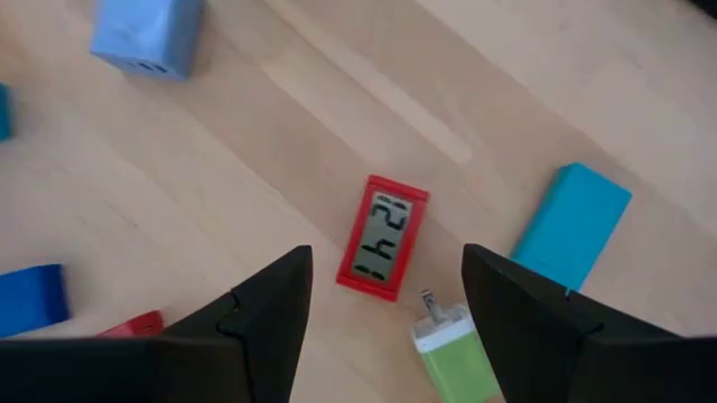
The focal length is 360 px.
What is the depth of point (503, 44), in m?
0.212
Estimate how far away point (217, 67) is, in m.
0.221
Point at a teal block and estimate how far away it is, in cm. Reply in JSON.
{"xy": [571, 224], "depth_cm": 18.8}
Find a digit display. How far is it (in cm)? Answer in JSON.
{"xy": [383, 237], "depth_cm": 19.7}
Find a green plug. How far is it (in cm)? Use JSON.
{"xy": [454, 347], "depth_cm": 17.1}
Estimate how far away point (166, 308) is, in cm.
21.2
